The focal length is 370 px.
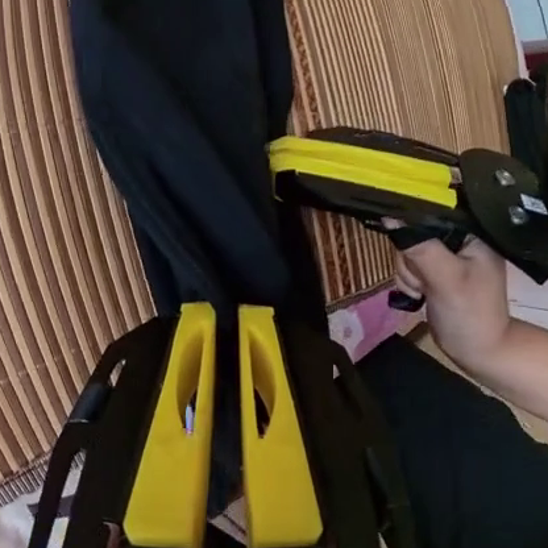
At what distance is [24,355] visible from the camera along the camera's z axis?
13.4cm

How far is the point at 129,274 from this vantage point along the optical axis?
0.566ft

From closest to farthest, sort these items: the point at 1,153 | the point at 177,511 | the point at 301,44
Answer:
the point at 177,511 → the point at 1,153 → the point at 301,44

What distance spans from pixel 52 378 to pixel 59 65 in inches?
5.74

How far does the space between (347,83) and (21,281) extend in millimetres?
277

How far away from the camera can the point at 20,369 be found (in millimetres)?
133

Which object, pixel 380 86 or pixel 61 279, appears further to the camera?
pixel 380 86

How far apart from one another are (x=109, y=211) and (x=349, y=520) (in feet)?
0.523

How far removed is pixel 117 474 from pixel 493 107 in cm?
77.9

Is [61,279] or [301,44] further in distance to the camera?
[301,44]

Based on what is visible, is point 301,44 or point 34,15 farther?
point 301,44

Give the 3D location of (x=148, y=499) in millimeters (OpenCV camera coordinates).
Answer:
(-23, 42, 59)

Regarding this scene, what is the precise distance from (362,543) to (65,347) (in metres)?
0.145

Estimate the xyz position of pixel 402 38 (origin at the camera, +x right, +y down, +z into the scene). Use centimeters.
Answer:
(14.3, -25.5, 35.3)

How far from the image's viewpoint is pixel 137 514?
5.6 centimetres

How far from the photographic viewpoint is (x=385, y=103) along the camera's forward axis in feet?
1.074

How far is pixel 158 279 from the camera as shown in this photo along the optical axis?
17.4 centimetres

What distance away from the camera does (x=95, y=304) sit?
160mm

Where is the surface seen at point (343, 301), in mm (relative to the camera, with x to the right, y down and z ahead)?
(55, 21, 295)

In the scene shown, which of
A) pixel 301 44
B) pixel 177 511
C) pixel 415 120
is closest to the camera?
pixel 177 511

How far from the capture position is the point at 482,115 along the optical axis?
0.550 m

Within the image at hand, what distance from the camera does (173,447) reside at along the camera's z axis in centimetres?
7.1
